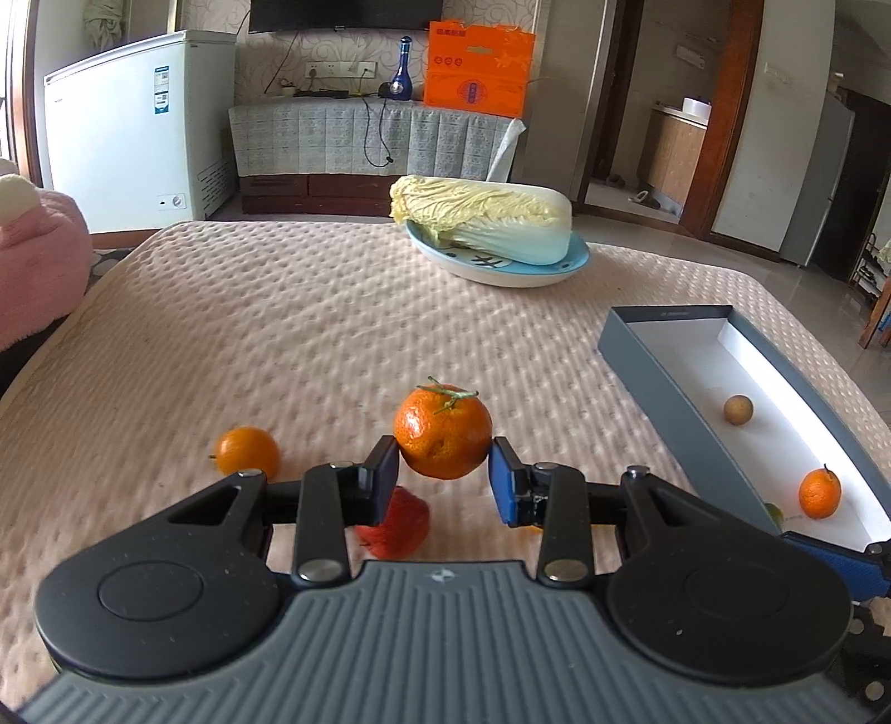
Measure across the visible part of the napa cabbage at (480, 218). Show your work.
Real size ≈ 19.2 cm
Edge pixels: (390, 206), (572, 231)
Size in the image = √((572 - 390)² + (231 - 206)²) = 184 px
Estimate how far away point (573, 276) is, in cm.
44.0
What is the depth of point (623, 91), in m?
2.670
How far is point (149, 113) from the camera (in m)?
1.091
